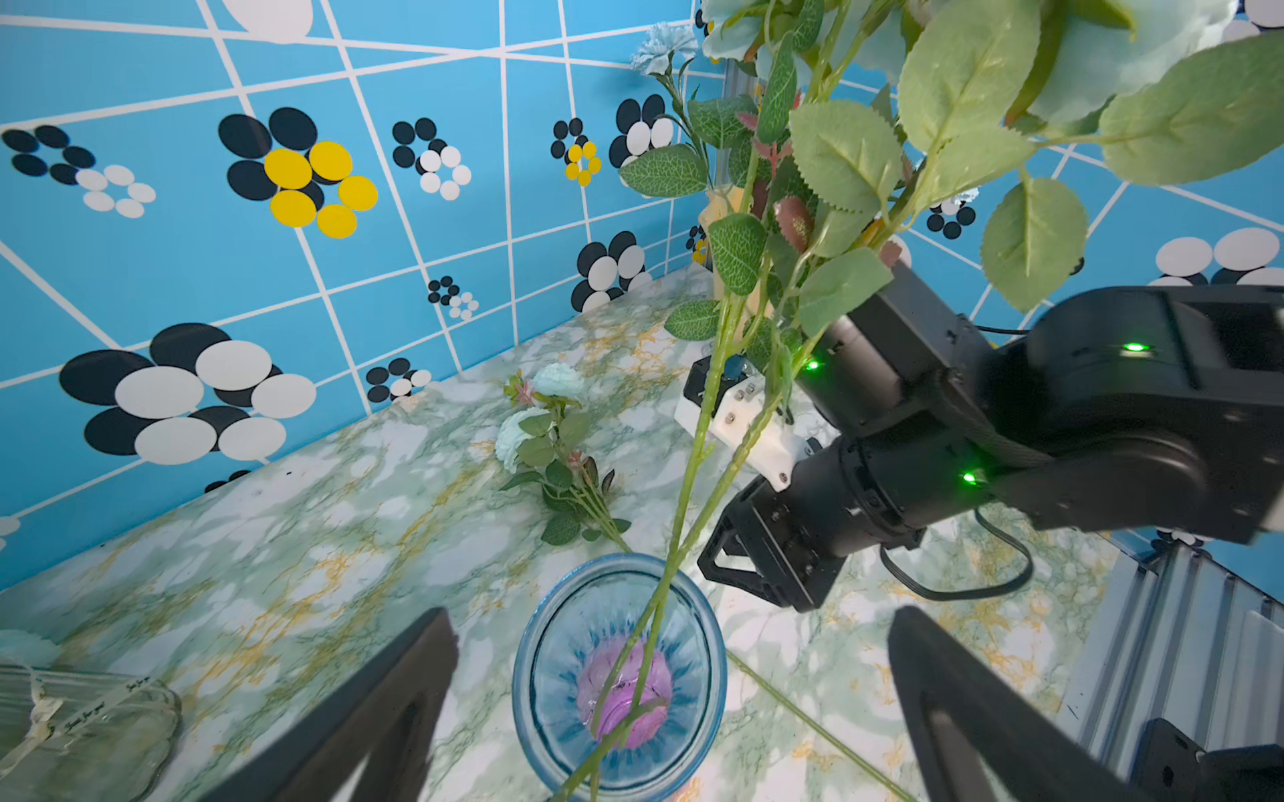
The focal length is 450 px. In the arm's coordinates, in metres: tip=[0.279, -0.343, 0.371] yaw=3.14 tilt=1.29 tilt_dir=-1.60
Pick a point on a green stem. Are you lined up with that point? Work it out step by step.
Green stem: pixel (844, 750)
Where the gripper would land, going straight down: (642, 768)
Offset right in the picture ≈ 0.173 m
Offset up in the picture ≈ 0.039 m
Picture right, in the arm's axes = (cos(yaw), sin(yaw)) = (cos(3.14), sin(3.14)) = (-1.000, 0.002)
Picture up, in the arm's axes = (-sin(yaw), cos(yaw)) = (-0.002, -1.000)
Move = offset right × picture right + offset up × picture up = 0.173 × (-1.000, 0.002) + 0.039 × (-0.002, -1.000) = (-0.173, -0.039) m
Target = tip + move = (0.279, -0.343) + (-0.173, -0.039) = (0.106, -0.382) m
Length of the move = √((-0.173)² + (-0.039)²) = 0.177 m
Lined up (within 0.02 m)? 0.177 ≥ 0.02, so no
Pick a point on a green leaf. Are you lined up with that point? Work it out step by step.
Green leaf: pixel (1036, 229)
Where the gripper would land, going straight down: (642, 768)
Offset right in the picture ≈ 0.128 m
Offset up in the picture ≈ 0.110 m
Picture right, in the arm's axes = (cos(yaw), sin(yaw)) = (cos(3.14), sin(3.14)) = (-1.000, 0.002)
Picture up, in the arm's axes = (-sin(yaw), cos(yaw)) = (-0.002, -1.000)
Move = offset right × picture right + offset up × picture up = 0.128 × (-1.000, 0.002) + 0.110 × (-0.002, -1.000) = (-0.128, -0.110) m
Target = tip + move = (0.279, -0.343) + (-0.128, -0.110) = (0.151, -0.453) m
Length of the move = √((-0.128)² + (-0.110)²) = 0.169 m
Lined up (within 0.02 m)? 0.169 ≥ 0.02, so no
